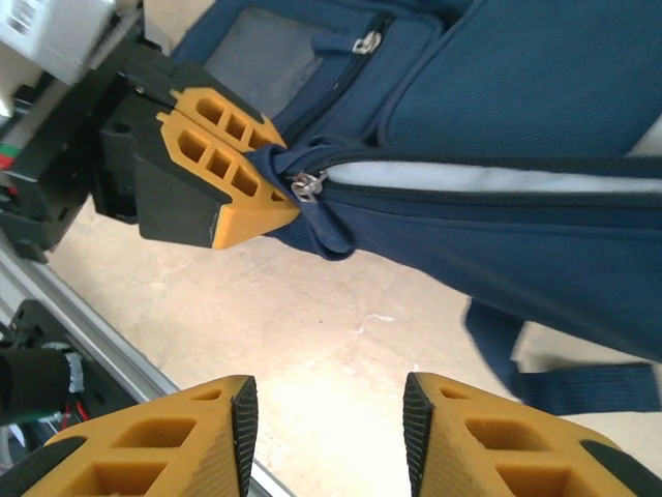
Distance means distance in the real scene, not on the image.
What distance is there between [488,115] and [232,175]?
10.5cm

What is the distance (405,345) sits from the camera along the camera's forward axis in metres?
0.277

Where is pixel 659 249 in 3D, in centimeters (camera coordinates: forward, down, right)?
(9.4, 0.1, 7.7)

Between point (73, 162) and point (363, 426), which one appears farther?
point (363, 426)

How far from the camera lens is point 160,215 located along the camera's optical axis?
0.162 meters

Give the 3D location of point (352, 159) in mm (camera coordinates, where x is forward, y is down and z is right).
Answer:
(140, -29, 8)

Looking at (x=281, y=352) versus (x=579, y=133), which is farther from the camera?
(x=281, y=352)

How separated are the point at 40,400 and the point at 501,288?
1.244 feet

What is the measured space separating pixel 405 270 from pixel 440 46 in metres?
0.146

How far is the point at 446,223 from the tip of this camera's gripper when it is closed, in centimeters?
6.1

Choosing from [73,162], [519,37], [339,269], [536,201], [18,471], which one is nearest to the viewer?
[18,471]

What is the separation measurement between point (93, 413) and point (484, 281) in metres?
0.376

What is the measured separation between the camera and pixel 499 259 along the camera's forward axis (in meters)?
0.121

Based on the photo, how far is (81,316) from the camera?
398 mm

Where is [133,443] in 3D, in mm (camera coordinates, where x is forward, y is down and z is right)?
(68, 33, -33)

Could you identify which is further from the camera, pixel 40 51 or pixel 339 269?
pixel 339 269

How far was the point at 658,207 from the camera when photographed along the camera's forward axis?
0.089 metres

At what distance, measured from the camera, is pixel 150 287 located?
372 mm

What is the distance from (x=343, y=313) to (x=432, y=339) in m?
0.065

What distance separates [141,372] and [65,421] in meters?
0.087

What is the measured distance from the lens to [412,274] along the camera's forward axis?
11.16 inches

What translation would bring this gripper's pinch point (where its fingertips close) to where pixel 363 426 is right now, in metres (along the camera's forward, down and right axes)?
(0.184, 0.089, 0.023)

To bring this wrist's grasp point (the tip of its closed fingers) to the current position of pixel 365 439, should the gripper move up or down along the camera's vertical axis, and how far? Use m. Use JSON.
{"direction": "down", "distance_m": 0.098}

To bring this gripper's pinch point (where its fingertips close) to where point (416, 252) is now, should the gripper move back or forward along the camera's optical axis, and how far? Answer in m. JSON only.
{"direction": "forward", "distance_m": 0.056}

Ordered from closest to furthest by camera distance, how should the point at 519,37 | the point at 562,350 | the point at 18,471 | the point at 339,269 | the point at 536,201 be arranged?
the point at 18,471 → the point at 536,201 → the point at 519,37 → the point at 562,350 → the point at 339,269

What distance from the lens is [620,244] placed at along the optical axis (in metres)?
0.098

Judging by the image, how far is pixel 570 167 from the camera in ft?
0.323
